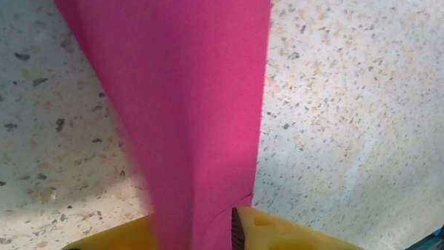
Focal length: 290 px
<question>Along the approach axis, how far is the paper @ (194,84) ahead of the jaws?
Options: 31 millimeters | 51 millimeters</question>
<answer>31 millimeters</answer>
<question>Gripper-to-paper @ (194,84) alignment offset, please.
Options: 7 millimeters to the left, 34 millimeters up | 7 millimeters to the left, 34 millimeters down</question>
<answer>7 millimeters to the left, 34 millimeters up</answer>
